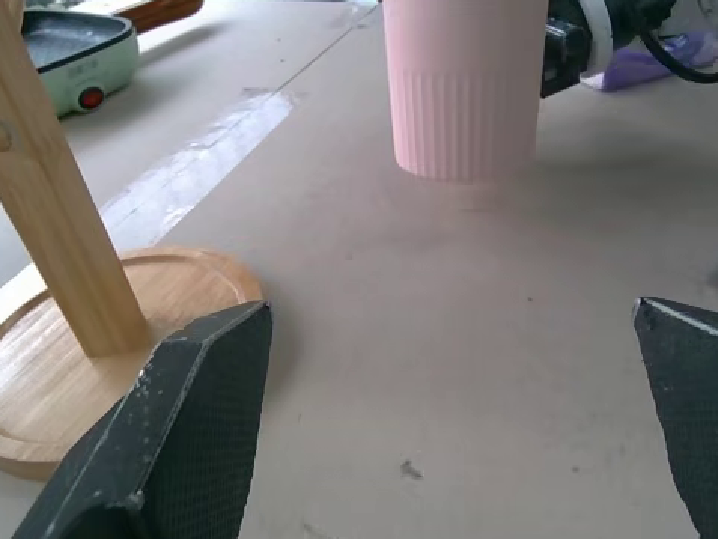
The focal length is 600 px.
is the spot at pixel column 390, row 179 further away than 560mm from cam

No.

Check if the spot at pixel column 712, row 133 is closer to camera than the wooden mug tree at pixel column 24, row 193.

No.

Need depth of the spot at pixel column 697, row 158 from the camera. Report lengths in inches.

About 14in.

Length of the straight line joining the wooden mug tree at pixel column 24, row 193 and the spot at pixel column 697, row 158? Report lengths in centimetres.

They're about 35cm apart.

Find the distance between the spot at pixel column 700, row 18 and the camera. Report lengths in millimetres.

340mm from the camera.

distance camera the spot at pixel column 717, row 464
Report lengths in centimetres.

The spot at pixel column 717, row 464 sits about 7cm away.

